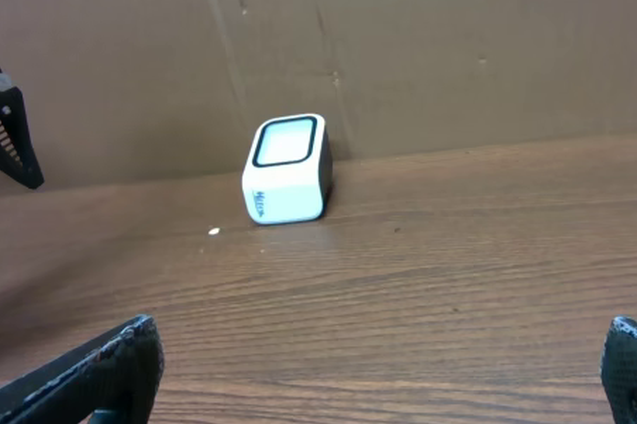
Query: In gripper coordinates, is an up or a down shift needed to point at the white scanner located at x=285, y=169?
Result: Down.
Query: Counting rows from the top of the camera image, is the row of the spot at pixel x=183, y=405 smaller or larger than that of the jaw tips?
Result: Larger.
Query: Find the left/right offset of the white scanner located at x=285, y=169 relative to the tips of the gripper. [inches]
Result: 4.2 in left.
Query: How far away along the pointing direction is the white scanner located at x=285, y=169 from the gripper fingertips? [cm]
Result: 39.2 cm.
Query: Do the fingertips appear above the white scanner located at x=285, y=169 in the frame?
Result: No.
